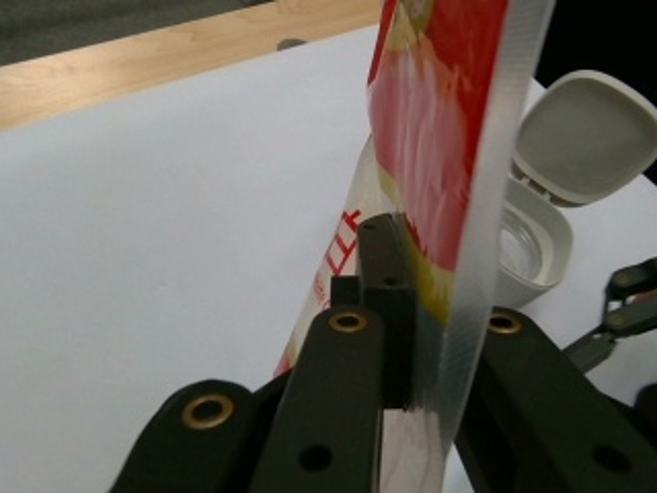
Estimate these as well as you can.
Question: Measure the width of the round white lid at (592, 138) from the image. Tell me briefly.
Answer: The width across the round white lid at (592, 138) works out to 7.6 centimeters.

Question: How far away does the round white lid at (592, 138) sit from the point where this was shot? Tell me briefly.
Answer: The z-distance from the camera to the round white lid at (592, 138) is 26.5 centimeters.

